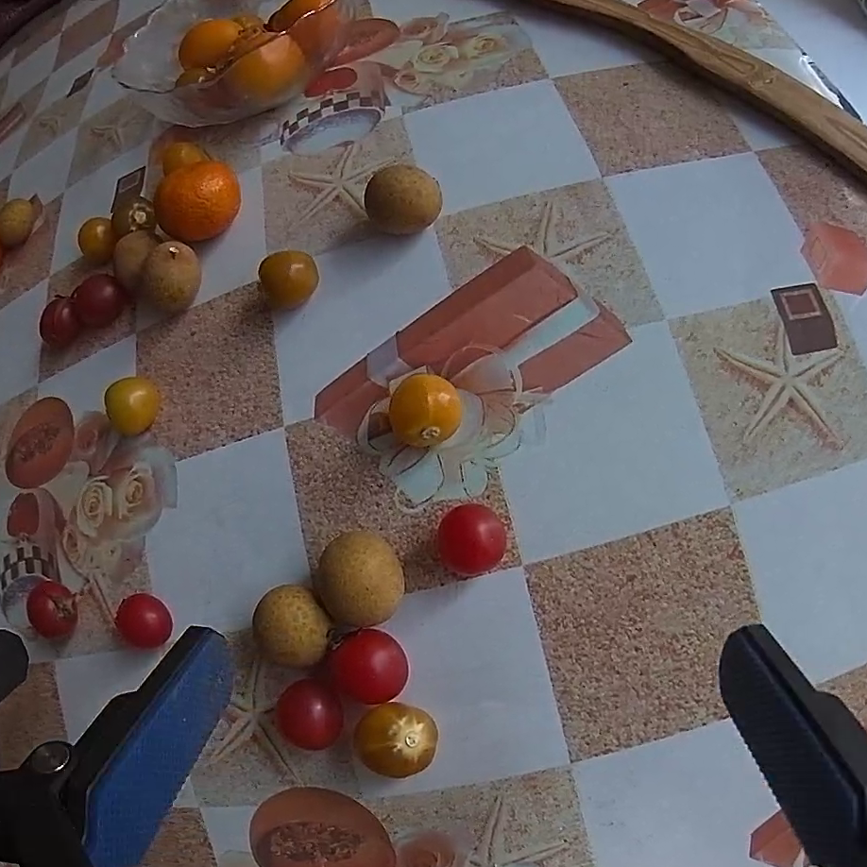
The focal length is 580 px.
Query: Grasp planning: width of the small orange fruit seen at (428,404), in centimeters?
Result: 2.2 cm
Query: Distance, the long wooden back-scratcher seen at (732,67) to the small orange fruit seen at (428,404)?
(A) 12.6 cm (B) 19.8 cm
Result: (B) 19.8 cm
